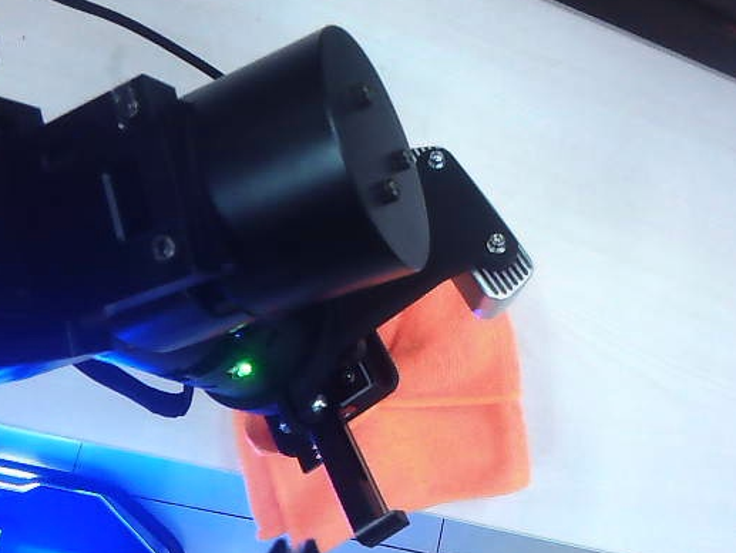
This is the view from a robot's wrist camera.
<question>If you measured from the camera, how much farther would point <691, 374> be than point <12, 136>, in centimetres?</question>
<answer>26.1</answer>
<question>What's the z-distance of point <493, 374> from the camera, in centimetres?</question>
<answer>33.5</answer>
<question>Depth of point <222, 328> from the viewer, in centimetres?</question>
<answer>16.3</answer>
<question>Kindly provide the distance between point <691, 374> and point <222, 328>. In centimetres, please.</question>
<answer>34.1</answer>
